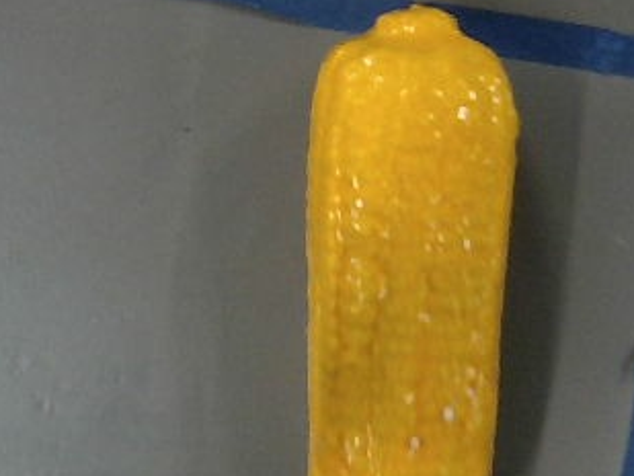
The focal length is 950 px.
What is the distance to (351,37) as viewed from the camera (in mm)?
216

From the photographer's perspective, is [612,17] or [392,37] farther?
[612,17]

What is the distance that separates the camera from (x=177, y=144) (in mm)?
218

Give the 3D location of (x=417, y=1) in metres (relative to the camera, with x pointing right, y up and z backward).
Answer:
(0.023, 0.054, -0.216)

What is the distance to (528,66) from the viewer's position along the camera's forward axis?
0.22 meters

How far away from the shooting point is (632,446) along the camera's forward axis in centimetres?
22.8

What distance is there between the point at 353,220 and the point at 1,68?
0.09m

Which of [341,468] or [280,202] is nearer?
[341,468]

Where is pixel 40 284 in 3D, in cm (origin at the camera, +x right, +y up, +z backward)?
(-6.5, -1.1, -22.0)

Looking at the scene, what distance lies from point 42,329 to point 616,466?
0.14 meters

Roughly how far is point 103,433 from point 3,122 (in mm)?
77

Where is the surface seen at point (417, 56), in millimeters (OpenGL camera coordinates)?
(20, 35, -186)

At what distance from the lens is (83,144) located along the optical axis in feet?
0.71

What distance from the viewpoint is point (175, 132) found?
0.22 metres

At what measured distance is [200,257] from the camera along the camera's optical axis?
0.724 ft

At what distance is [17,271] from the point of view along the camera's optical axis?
0.721ft

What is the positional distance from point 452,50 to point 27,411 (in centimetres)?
12.8

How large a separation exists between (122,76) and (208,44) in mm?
21

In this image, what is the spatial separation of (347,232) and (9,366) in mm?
92

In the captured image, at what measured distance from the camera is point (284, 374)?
224 mm

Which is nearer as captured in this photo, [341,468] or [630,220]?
[341,468]
